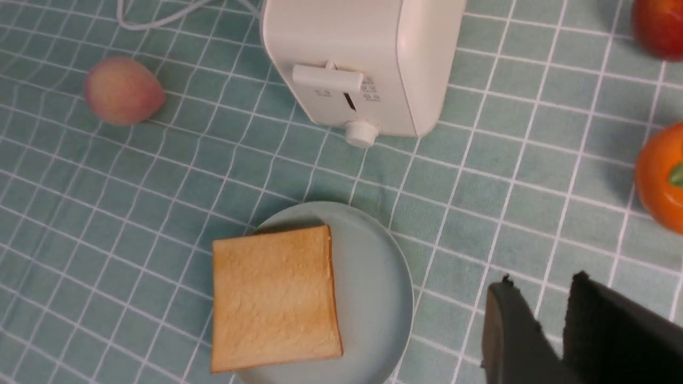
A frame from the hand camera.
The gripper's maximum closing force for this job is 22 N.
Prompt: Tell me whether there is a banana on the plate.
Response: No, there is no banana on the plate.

Prompt: How distant is the plate at (373, 288) from pixel (98, 232)?
Response: about 0.338 m

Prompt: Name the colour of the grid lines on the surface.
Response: The grid lines are white.

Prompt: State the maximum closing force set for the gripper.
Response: 22 N

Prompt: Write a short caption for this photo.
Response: A slice of bread on a plate sits near a white toaster and some fruit on a tiled surface.

